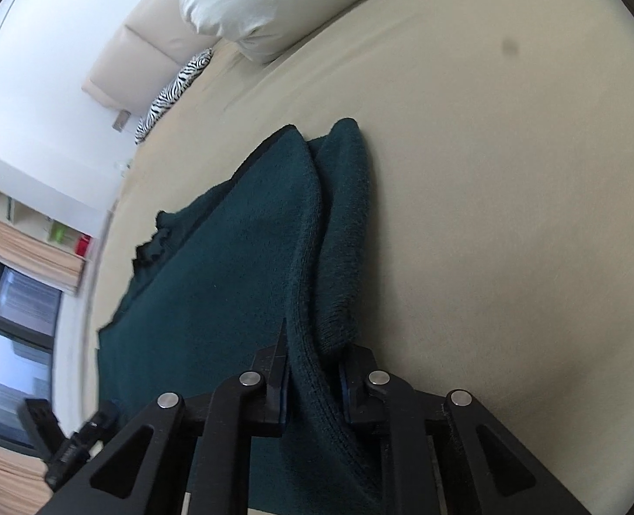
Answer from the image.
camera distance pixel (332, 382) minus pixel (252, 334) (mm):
-56
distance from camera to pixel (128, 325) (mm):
274
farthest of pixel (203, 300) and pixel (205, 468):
pixel (203, 300)
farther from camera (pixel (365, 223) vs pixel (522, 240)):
pixel (365, 223)
